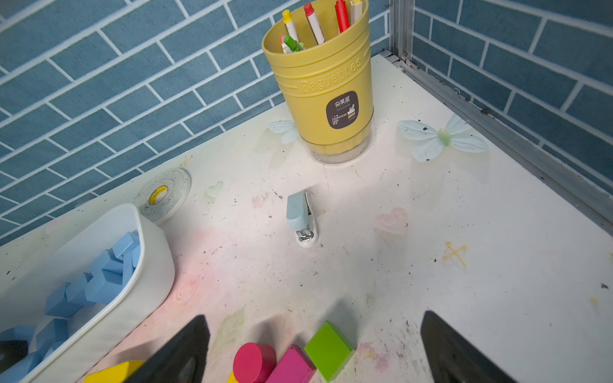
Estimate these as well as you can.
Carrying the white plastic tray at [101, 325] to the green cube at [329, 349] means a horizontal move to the right in the frame.
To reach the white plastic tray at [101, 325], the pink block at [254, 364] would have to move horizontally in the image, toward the left.
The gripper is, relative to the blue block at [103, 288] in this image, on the right.
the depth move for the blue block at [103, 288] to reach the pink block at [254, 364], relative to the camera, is closer
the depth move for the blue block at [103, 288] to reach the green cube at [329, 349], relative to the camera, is closer
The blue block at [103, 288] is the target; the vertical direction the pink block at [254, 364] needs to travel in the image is up.
